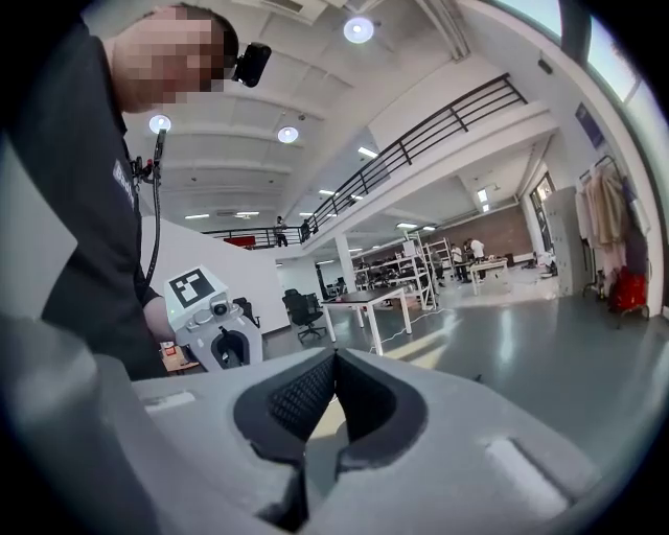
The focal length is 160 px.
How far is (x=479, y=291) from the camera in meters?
3.23

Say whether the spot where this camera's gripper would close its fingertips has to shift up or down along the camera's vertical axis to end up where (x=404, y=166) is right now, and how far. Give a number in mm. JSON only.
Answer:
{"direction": "up", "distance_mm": 2118}

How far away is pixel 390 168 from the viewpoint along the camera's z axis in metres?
3.01

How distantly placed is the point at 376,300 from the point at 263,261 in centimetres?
336.6

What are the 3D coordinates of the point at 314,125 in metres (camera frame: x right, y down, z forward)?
(-0.716, -4.581, 4.089)

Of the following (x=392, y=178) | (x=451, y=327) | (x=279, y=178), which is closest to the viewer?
(x=451, y=327)

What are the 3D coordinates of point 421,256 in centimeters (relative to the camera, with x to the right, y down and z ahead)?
(185.1, -24.0, 319.1)

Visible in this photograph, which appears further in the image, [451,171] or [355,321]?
[355,321]

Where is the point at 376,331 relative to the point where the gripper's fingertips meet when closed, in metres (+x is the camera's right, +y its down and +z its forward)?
(0.474, 0.688, 1.620)

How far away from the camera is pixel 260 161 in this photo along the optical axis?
194.31 inches

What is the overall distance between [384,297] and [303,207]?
7.19m

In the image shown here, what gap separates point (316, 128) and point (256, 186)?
3468 millimetres

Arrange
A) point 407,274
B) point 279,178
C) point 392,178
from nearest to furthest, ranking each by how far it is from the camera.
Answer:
point 392,178 → point 407,274 → point 279,178

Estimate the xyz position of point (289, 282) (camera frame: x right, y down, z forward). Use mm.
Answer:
(-1939, 620, 6342)

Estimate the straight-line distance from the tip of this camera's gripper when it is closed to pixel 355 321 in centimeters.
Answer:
359.0

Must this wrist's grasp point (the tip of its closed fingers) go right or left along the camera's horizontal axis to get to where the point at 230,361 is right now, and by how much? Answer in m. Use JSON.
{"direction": "left", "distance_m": 0.137}

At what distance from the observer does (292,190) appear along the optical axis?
613.7 centimetres

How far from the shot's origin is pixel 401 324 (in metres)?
2.54

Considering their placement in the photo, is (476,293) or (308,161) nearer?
(476,293)

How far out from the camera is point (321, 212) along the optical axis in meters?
5.15

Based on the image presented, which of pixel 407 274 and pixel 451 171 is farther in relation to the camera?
pixel 407 274

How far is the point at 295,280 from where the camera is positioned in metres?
6.52

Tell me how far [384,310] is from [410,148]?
3.63 m

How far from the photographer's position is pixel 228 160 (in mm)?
4322

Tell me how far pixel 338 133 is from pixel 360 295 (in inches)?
175.18

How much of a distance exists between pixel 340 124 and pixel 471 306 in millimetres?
5363

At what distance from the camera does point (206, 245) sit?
317.4 centimetres
